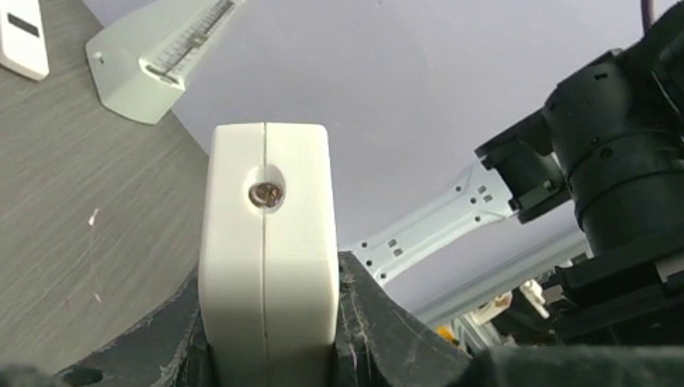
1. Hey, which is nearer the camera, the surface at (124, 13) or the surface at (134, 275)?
The surface at (134, 275).
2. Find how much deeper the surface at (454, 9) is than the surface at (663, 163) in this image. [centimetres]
Roughly 50.3 cm.
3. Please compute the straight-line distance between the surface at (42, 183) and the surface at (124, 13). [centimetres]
Roughly 36.5 cm.
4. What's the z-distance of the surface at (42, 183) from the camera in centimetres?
Roughly 54.2 cm.
